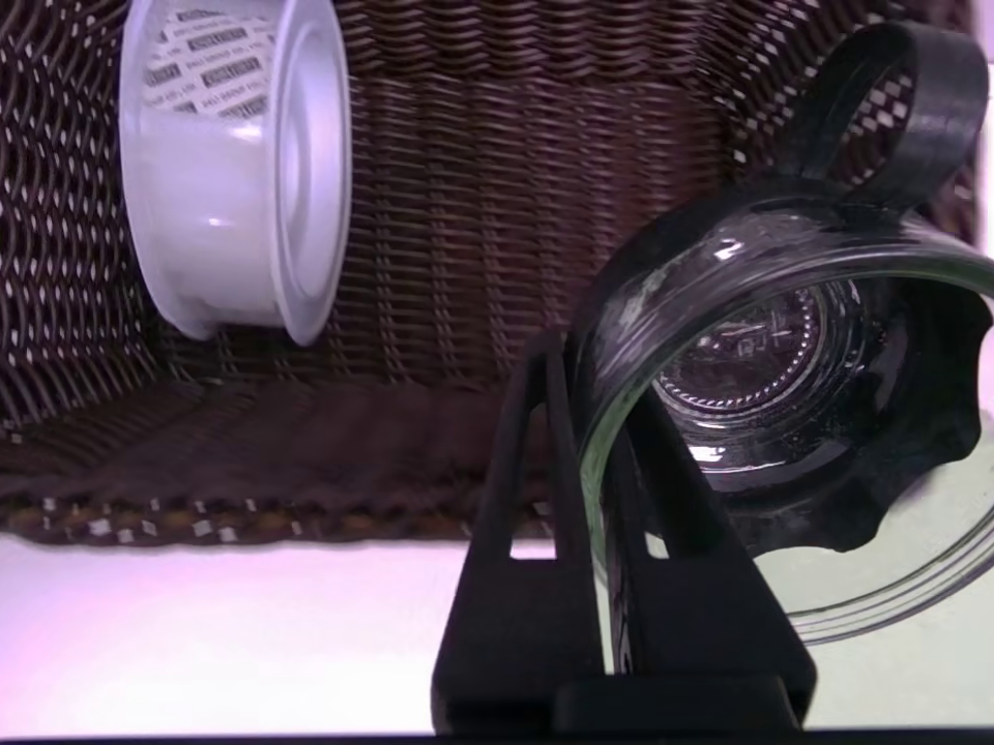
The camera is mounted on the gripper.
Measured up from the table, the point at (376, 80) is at 0.7 in.
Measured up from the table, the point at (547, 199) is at 0.6 in.
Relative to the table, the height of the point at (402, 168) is 0.6 in.
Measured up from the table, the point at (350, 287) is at 0.6 in.
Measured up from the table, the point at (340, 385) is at 0.6 in.
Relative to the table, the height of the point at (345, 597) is 0.0 in.
